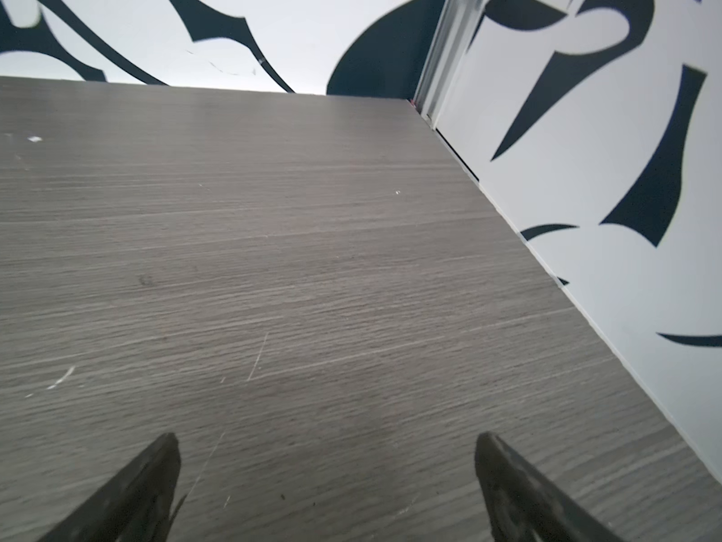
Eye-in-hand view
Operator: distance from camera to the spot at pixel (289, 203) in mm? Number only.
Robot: 248
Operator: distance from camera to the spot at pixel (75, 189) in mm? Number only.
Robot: 202
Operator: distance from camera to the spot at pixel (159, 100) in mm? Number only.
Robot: 298
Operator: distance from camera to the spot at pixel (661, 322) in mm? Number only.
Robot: 261
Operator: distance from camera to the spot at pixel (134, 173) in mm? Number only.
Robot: 226
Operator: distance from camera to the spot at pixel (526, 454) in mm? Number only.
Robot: 170
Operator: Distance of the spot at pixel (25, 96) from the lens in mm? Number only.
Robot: 254
